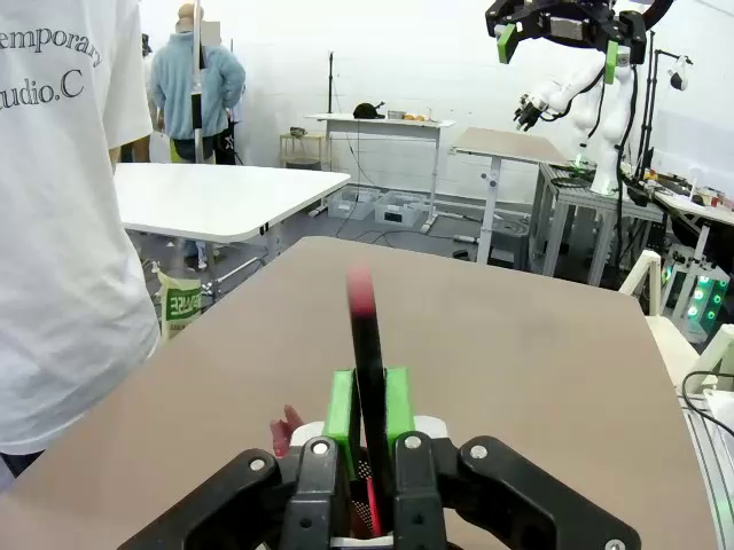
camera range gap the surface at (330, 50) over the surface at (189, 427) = 347 centimetres.
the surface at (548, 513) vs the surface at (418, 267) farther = The surface at (418, 267).
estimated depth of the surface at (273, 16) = 378 centimetres.
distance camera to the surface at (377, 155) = 412 centimetres.
